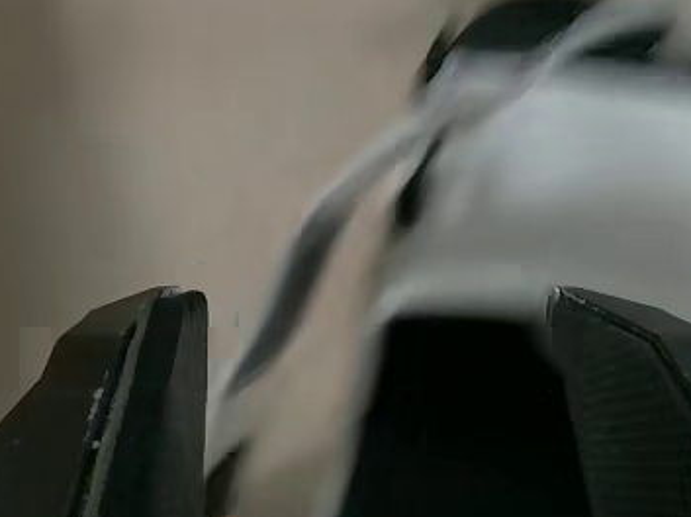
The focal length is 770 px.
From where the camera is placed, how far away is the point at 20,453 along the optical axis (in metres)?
0.063

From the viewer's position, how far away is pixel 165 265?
0.641ft

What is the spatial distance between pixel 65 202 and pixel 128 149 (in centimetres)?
2.5

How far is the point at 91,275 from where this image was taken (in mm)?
193

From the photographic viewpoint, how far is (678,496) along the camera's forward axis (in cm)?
7.1

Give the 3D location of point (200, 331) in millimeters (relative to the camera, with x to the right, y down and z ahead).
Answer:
(-17, 9, 92)

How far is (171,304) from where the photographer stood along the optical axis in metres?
0.083

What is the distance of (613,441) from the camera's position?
0.285ft

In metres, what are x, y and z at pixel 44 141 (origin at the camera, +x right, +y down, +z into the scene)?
(-0.089, -0.034, 0.222)

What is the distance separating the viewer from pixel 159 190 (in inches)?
8.34

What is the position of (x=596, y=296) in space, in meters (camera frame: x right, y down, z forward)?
(0.031, 0.005, 0.097)

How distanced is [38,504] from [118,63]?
8.27 inches

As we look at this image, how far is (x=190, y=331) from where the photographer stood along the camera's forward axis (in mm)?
85

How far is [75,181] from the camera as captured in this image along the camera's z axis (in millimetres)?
213
